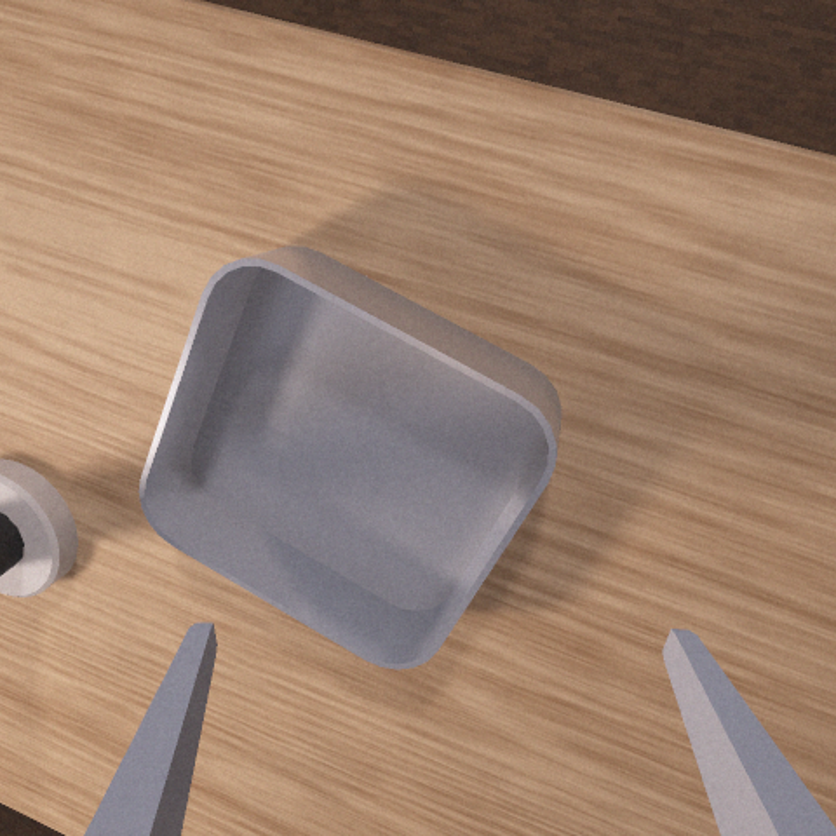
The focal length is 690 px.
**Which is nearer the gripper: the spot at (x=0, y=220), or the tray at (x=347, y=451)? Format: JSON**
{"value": "tray"}

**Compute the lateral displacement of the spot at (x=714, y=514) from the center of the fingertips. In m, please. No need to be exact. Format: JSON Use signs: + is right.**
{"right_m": 0.15}

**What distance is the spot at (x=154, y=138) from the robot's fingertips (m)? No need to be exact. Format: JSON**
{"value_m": 0.32}

